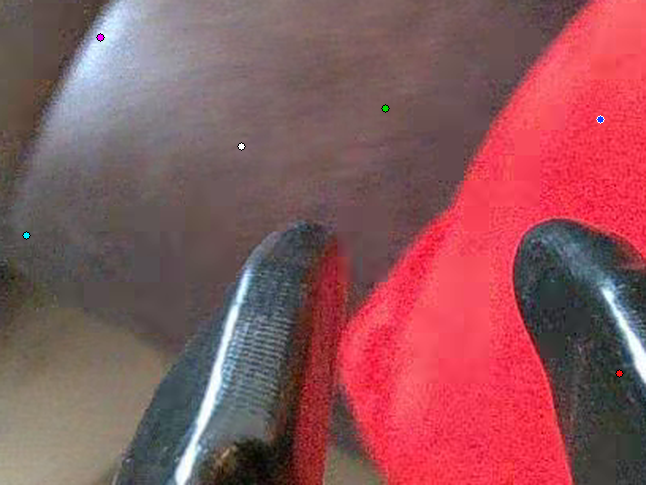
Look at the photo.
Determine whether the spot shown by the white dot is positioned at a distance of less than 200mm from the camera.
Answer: no
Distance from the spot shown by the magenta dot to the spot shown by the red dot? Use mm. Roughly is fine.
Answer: 432mm
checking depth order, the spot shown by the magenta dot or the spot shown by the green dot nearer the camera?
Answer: the spot shown by the green dot
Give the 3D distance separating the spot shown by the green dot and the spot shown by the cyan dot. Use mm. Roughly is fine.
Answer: 248mm
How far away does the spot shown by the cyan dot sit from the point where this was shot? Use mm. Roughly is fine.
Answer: 424mm
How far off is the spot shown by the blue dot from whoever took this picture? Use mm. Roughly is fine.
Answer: 169mm
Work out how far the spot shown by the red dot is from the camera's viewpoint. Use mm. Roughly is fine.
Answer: 64mm
